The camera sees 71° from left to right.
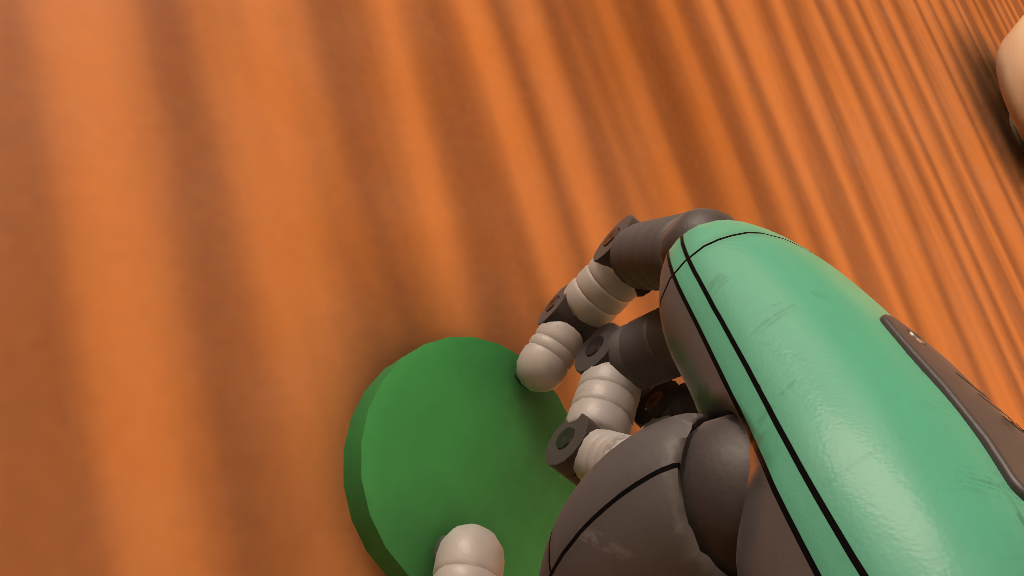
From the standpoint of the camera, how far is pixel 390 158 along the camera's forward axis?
0.21 meters

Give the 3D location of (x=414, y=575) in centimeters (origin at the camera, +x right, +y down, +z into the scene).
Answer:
(-2.2, 6.5, 16.2)

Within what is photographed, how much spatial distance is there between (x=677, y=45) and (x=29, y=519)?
0.32m

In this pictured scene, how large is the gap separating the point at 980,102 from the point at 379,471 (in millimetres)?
682

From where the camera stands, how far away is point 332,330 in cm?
18.3

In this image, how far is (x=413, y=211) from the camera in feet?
0.70

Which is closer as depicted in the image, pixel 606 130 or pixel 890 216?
pixel 606 130

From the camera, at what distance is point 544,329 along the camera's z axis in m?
0.19

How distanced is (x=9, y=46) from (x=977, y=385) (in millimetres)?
469

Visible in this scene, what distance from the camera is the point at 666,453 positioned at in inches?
3.86

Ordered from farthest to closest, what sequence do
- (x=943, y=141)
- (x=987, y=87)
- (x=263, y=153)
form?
(x=987, y=87)
(x=943, y=141)
(x=263, y=153)

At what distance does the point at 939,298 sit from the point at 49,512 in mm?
448

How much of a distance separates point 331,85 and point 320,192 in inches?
1.46

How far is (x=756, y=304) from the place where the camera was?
0.11 meters

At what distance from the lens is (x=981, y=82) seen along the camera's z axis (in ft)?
2.18

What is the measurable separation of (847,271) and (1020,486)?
0.31m

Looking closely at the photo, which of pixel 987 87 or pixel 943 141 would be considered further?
pixel 987 87

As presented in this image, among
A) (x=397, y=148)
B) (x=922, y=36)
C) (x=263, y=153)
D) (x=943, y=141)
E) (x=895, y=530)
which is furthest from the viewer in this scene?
(x=922, y=36)

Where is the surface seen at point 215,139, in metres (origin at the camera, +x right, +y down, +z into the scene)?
(-0.076, -0.038, 0.183)

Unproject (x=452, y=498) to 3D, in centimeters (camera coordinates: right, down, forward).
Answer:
(-1.4, 5.1, 17.4)

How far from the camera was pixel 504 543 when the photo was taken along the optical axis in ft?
0.58

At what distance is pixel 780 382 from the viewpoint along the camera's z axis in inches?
3.68

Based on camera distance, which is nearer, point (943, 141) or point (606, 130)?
point (606, 130)
